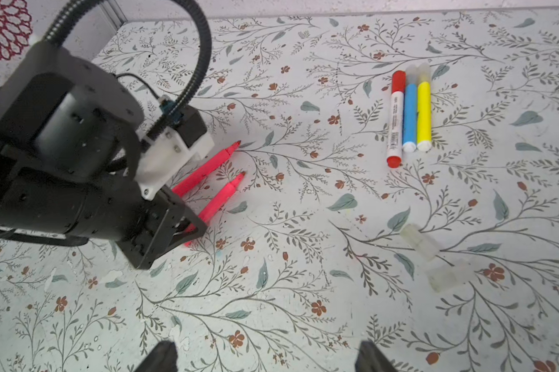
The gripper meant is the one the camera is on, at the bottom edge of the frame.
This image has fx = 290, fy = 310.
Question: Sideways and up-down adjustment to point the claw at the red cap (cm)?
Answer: 18.3cm to the right / 3.4cm up

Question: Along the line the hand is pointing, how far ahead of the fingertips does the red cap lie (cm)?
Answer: about 34.9cm

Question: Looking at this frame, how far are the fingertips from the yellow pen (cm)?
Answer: about 35.4cm

